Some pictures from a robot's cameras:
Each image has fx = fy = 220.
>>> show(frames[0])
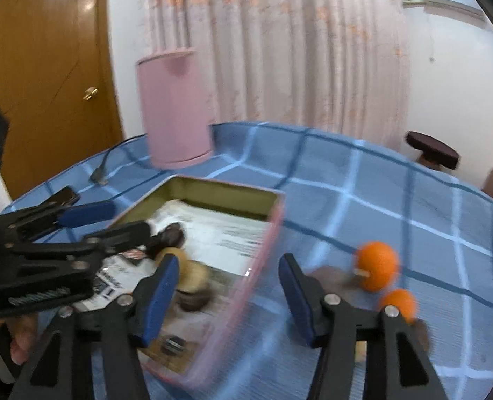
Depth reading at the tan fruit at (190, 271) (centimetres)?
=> About 15.6cm
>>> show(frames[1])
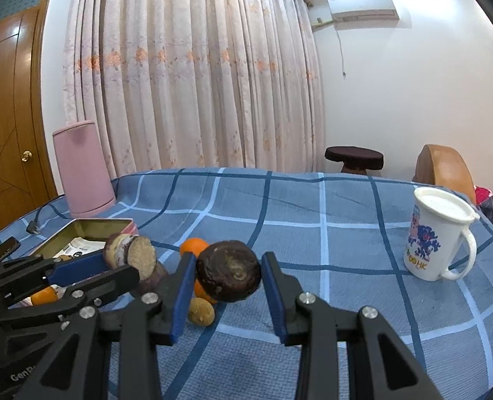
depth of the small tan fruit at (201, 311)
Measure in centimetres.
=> About 17.0cm
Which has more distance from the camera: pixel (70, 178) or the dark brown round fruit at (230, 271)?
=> Pixel (70, 178)
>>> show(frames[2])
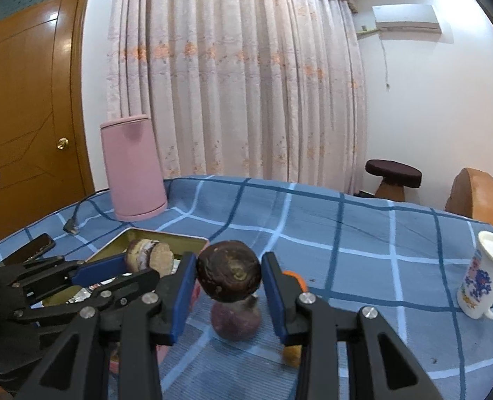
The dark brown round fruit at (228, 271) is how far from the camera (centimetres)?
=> About 11.3cm
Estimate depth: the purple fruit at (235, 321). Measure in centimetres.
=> About 16.7cm
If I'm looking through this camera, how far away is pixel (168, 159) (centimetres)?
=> About 107.0cm
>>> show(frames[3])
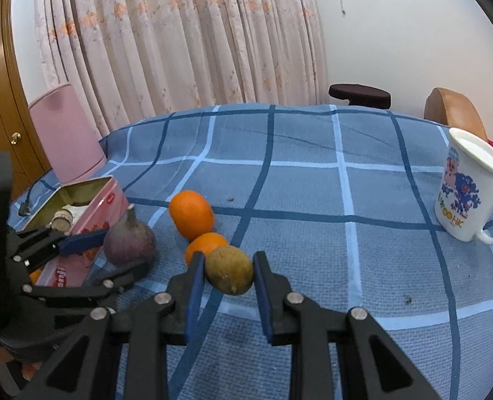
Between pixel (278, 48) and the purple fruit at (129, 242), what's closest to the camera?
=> The purple fruit at (129, 242)
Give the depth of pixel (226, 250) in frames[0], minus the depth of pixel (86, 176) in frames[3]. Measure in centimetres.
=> -15.4cm
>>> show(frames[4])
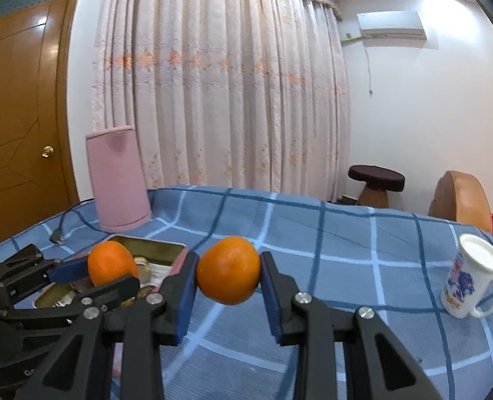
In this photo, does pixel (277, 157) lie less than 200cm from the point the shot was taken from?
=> Yep
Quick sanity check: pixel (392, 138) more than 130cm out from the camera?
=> Yep
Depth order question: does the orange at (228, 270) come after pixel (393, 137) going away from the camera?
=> Nope
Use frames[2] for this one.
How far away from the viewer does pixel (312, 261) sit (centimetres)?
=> About 29.7cm
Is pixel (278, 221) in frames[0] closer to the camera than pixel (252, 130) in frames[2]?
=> Yep
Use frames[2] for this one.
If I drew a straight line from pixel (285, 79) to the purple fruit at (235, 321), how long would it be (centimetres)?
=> About 155.8cm
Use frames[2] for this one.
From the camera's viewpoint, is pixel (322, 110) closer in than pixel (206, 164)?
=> Nope
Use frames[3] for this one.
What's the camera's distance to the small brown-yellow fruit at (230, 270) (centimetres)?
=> About 10.5cm
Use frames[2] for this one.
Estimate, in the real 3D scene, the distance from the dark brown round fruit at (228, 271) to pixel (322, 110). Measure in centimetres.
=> About 190.4cm
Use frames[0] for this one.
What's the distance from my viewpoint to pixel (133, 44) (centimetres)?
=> About 72.4cm
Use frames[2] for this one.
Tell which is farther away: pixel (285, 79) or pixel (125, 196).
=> Pixel (285, 79)
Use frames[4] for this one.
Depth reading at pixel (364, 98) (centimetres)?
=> About 201.2cm
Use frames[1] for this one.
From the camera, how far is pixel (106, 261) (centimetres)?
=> About 13.2cm
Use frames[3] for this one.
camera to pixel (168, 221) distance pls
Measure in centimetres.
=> About 22.5cm
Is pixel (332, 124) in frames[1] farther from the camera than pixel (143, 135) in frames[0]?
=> Yep
